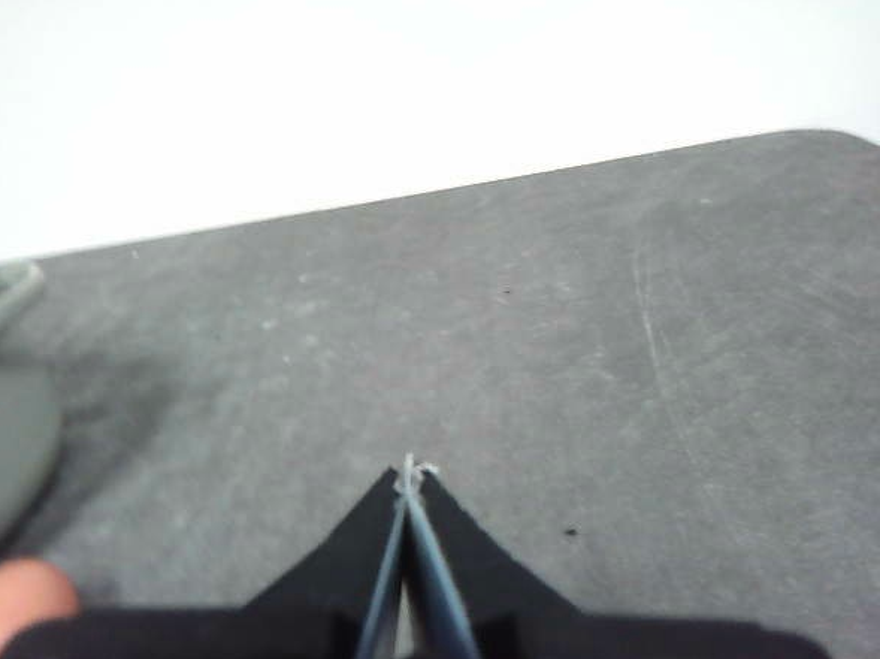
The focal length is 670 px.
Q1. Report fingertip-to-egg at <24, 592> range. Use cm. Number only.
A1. 21.3

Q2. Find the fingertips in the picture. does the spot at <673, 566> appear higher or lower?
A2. lower

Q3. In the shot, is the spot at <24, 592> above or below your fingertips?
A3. below

